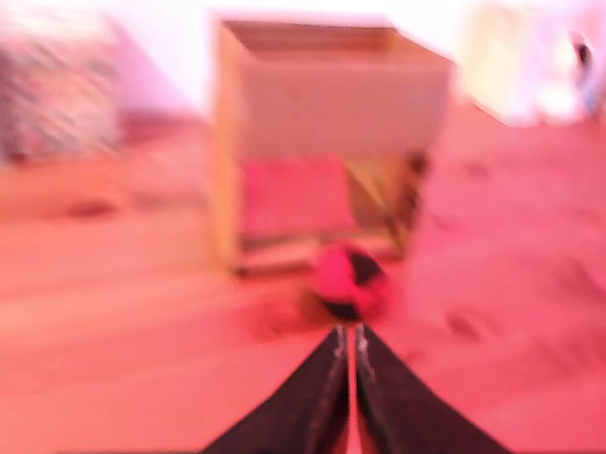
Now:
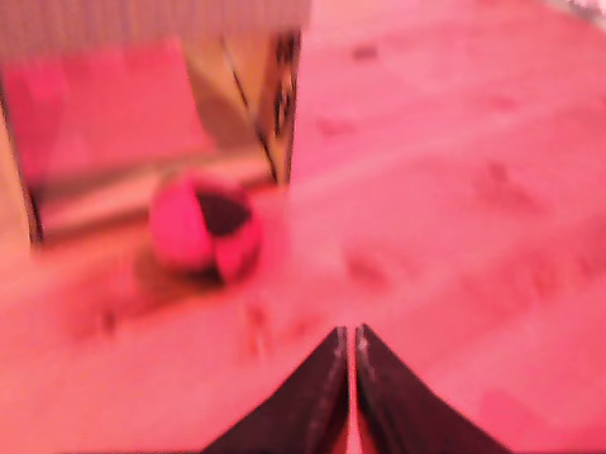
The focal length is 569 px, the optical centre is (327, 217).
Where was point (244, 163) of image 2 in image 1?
[378, 241]
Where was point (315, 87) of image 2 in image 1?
[434, 193]
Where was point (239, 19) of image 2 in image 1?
[390, 141]
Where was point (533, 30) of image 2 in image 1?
out of view
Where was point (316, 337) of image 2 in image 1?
[421, 363]
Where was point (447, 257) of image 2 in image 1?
[528, 327]
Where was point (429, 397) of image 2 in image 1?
on the gripper
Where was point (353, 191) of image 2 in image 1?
[457, 271]
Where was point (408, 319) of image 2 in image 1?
[491, 363]
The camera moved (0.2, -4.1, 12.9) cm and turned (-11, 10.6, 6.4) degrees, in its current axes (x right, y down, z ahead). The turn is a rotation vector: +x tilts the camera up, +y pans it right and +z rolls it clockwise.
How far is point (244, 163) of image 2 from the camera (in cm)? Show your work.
Match in image 1: (378, 241)
Lens distortion: small
With the camera's turn undone = (378, 241) rotated by (11, -10.6, -6.4) degrees = (268, 131)
Disparity in y = 131 - 163 = -32 px
Pixels from centre = 131 - 217 = -86 px
Depth = (focal length * move down - pixels from centre * move ahead) / disparity = (569 * (-4.1) - (-86) * 12.9) / (-32) = (-2332.9 - (-1109.4)) / (-32) = -1223.5 / (-32) = 38.2 cm
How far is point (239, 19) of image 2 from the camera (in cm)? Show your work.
Match in image 1: (390, 141)
Lens distortion: small
With the camera's turn undone = (390, 141) rotated by (11, -10.6, -6.4) degrees = (269, 25)
Disparity in x = 269 - 239 = 30 px
Pixels from centre = 269 - 327 = -58 px
Depth = (focal length * move right - pixels from centre * move ahead) / disparity = (569 * 0.2 - (-58) * 12.9) / 30 = (113.8 - (-748.2)) / 30 = 862 / 30 = 28.7 cm
